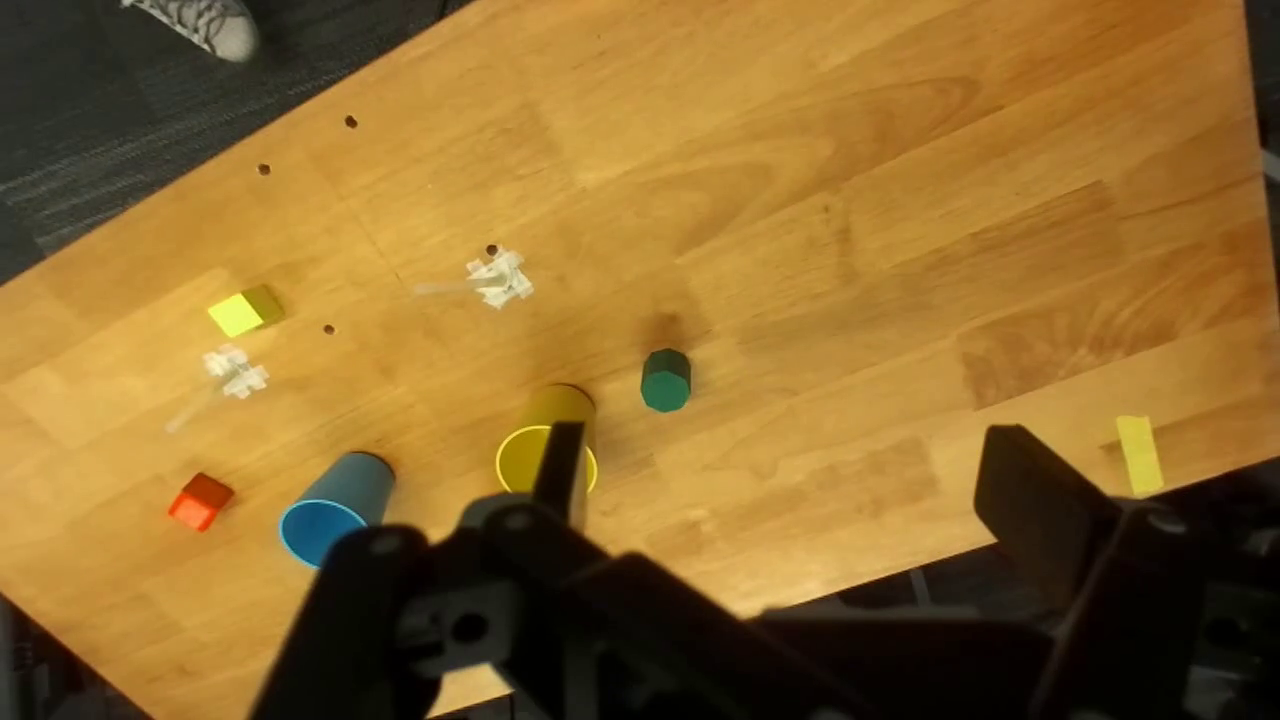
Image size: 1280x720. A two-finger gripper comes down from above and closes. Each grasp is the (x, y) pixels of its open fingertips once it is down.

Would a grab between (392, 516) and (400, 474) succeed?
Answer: No

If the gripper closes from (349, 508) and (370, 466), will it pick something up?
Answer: Yes

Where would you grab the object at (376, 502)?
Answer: [[306, 467], [389, 510]]

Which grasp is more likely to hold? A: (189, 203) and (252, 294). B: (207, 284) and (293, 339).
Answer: B

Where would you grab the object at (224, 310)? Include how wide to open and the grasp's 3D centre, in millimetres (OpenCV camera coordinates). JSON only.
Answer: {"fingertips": [[225, 280], [280, 334]], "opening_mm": 57, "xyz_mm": [-314, -45, 591]}

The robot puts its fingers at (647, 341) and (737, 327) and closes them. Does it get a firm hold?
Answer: No

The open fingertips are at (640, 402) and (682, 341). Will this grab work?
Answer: Yes

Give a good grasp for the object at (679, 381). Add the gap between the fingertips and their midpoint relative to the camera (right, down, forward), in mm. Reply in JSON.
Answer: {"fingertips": [[630, 372], [701, 376]], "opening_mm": 57, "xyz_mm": [18, 9, 592]}

